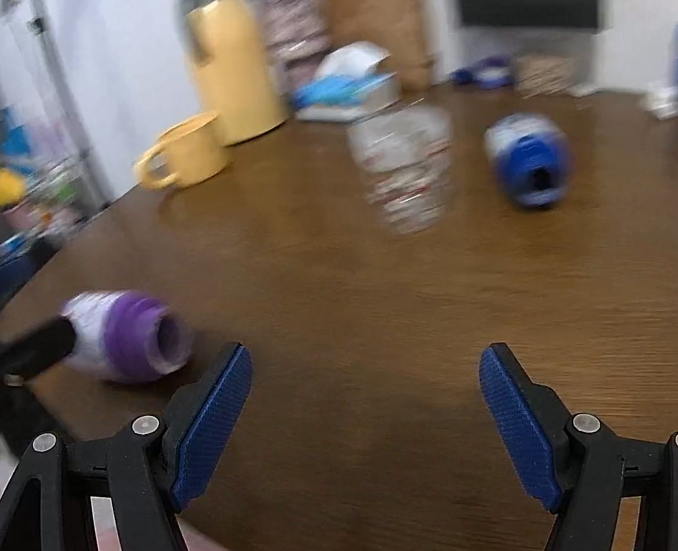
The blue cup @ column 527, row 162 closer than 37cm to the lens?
yes
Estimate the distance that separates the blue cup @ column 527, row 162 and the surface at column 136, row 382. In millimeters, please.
340mm
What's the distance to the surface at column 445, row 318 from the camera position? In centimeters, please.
24.1cm
